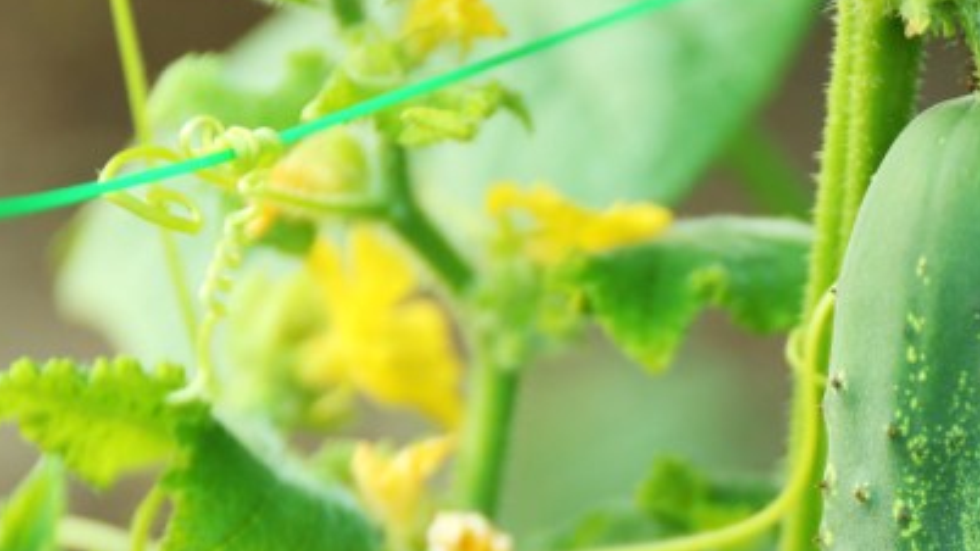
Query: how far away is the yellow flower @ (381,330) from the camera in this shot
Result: 48.3cm
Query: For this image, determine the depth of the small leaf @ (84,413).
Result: 40.8cm
